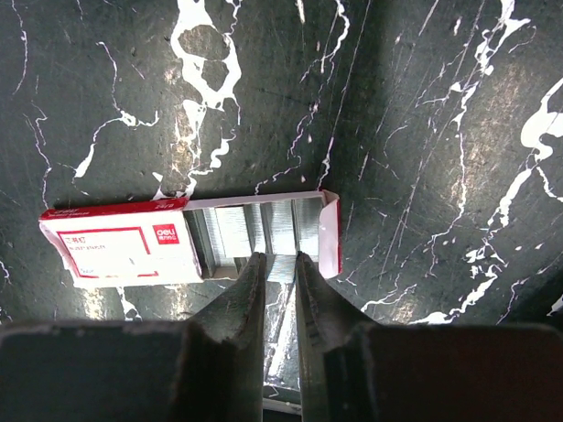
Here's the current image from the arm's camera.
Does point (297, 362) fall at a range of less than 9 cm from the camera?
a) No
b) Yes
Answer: a) No
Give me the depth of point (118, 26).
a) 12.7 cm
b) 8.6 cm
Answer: a) 12.7 cm
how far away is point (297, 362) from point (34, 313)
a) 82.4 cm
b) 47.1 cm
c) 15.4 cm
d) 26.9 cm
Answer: c) 15.4 cm
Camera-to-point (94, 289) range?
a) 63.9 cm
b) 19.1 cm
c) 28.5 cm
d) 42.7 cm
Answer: b) 19.1 cm
